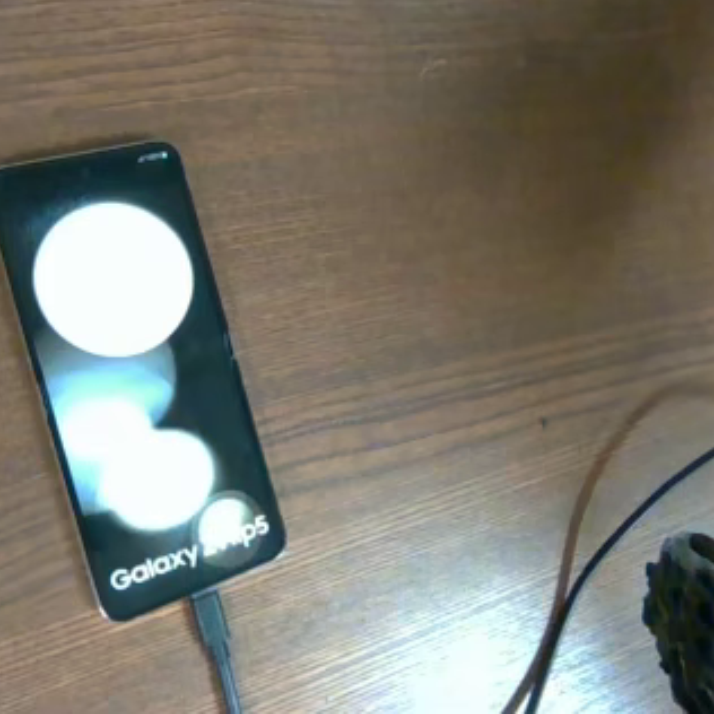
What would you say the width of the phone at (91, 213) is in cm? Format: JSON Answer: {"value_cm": 6.9}
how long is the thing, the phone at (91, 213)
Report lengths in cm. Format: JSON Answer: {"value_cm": 16.6}
